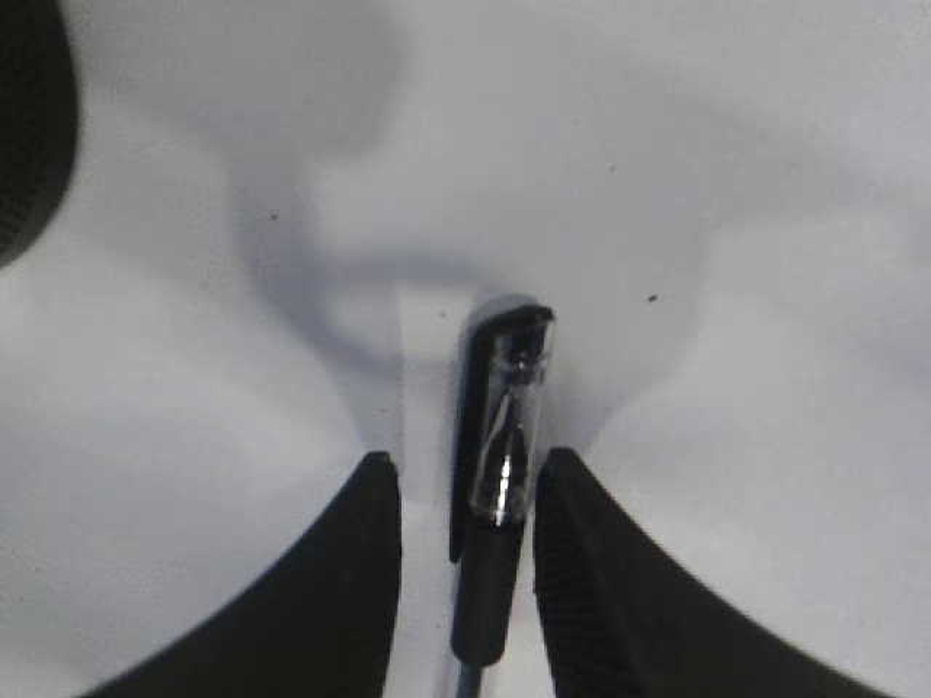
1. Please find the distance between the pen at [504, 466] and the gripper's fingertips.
0.8 centimetres, roughly.
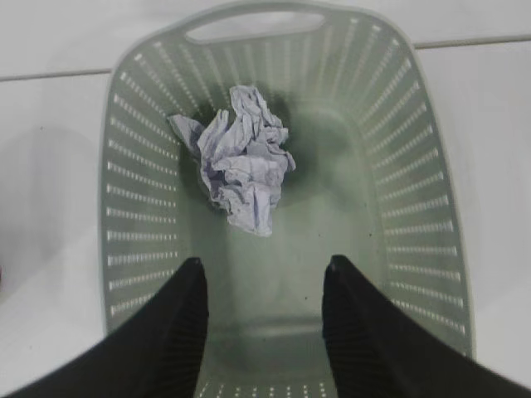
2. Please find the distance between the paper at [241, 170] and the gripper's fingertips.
9.8 centimetres, roughly.
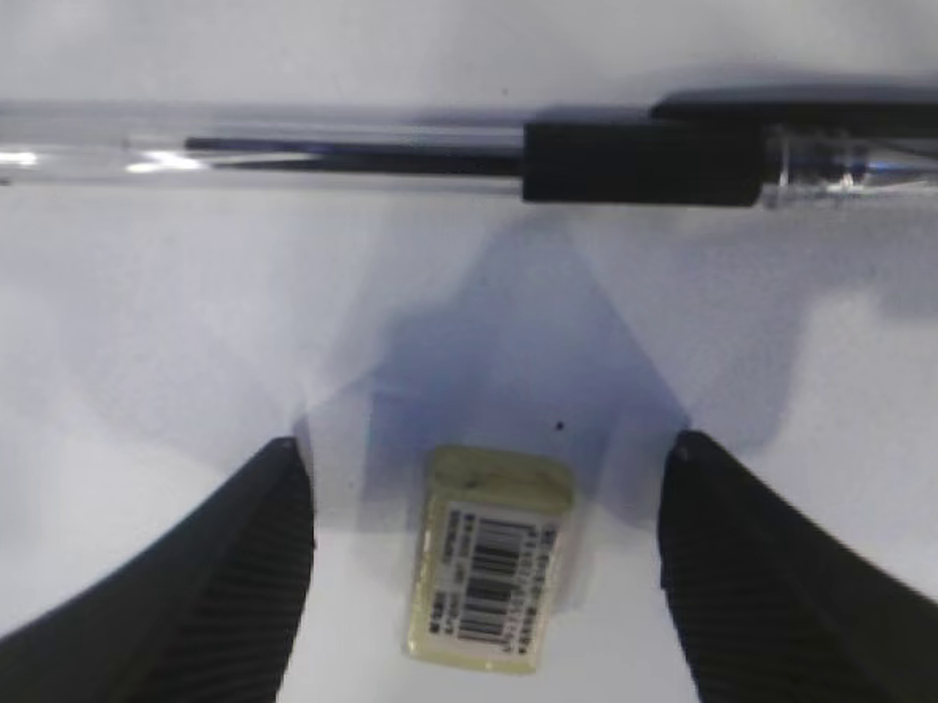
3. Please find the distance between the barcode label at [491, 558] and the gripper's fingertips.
1.5 centimetres, roughly.
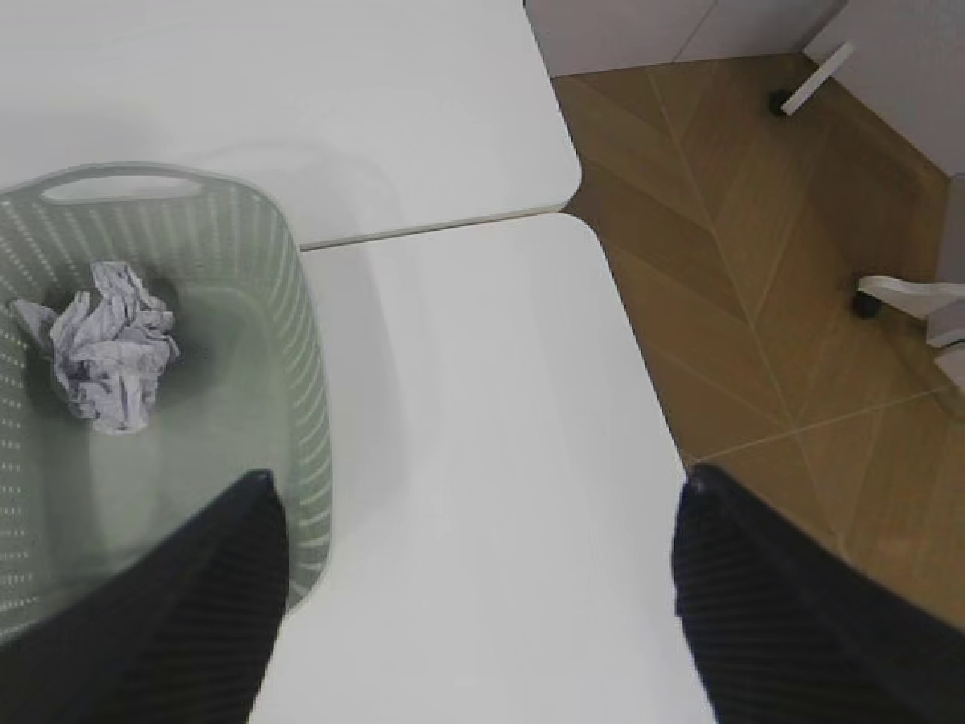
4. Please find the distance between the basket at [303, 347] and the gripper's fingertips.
27.1 centimetres, roughly.
